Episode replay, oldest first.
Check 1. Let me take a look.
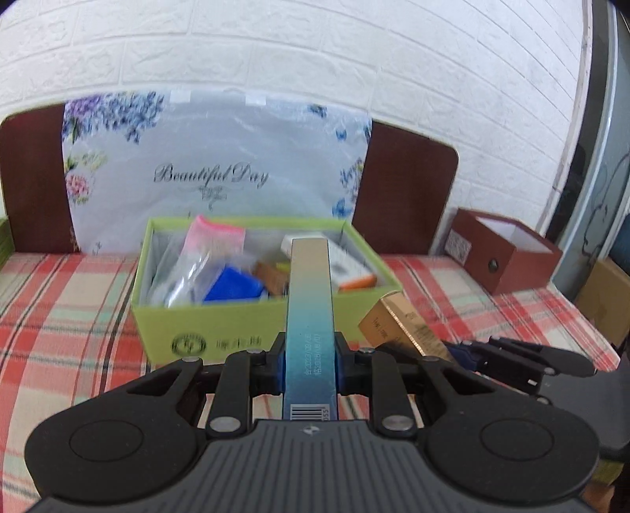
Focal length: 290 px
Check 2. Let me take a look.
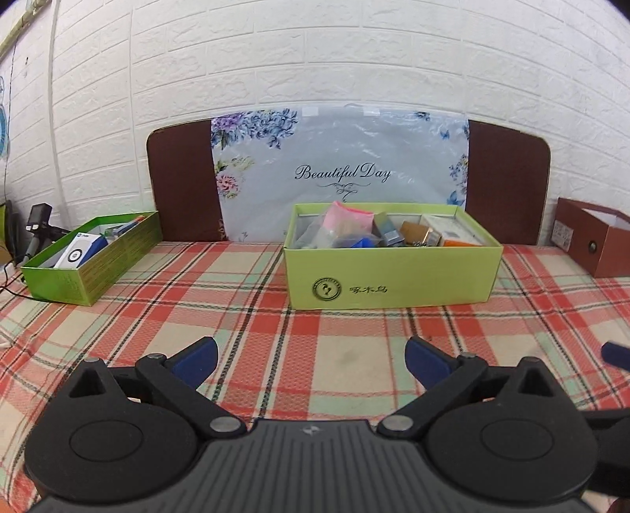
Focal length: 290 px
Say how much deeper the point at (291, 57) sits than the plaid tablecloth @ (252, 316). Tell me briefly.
Looks like 70 mm.
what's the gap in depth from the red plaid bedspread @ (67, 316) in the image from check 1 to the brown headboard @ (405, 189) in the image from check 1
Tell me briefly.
227 mm.
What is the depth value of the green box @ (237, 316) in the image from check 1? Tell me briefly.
248 mm, roughly.
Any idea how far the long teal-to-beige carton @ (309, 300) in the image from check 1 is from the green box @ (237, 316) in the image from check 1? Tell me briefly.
Estimated: 136 mm.
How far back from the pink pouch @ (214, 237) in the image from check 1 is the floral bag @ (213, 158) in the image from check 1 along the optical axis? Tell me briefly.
51 mm behind.
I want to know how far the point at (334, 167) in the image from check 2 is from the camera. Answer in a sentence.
The depth is 493 mm.
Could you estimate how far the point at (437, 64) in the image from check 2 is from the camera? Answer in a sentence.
It's 400 mm away.
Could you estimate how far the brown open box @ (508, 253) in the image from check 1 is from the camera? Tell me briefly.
444 mm.
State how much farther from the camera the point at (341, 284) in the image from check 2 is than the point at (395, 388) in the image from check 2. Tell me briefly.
92 mm, approximately.
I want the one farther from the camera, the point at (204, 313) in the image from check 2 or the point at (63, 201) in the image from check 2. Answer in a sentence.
The point at (63, 201) in the image from check 2 is more distant.
